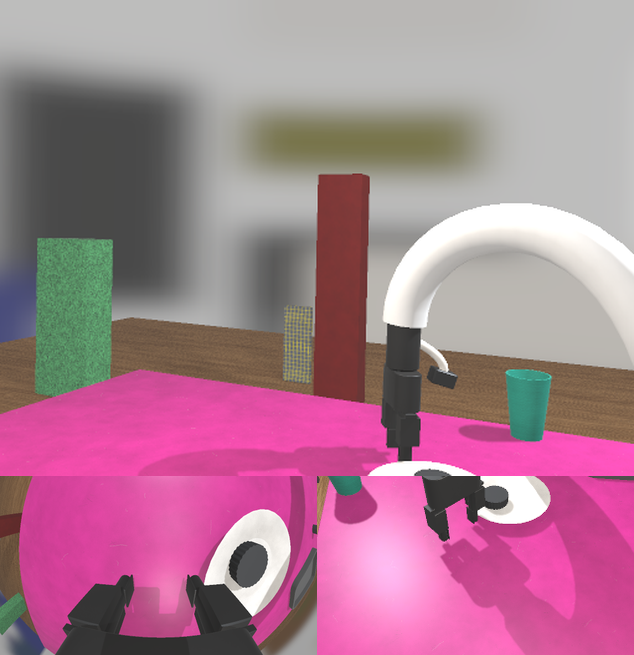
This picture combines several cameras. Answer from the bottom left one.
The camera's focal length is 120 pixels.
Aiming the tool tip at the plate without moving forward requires 17.6 cm to the right and 4.0 cm up.
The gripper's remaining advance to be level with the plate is 0.5 cm.
